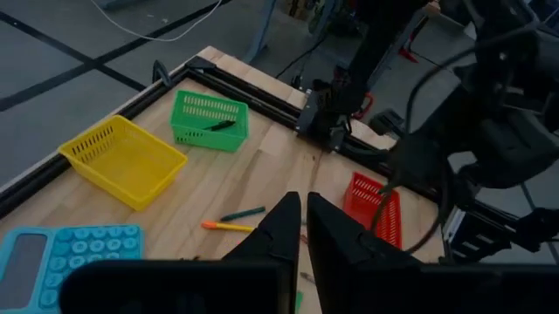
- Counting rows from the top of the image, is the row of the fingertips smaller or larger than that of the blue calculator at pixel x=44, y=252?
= smaller
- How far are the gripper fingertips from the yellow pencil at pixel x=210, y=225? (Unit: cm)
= 39.3
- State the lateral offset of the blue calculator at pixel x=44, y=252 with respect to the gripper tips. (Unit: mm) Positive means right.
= -308
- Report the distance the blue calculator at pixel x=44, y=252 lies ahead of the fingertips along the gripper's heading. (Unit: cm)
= 19.2
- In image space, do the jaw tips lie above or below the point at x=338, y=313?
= above
